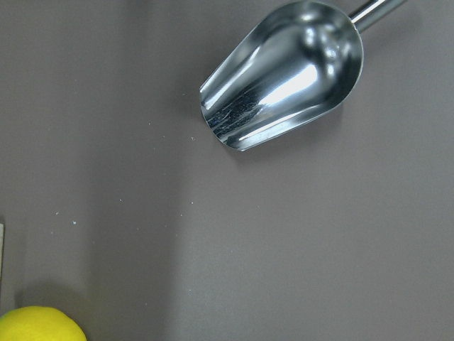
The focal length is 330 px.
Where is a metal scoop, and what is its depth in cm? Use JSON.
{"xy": [294, 69], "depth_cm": 29.0}
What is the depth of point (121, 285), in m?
0.329
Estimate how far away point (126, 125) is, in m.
0.321
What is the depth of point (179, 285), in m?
0.328
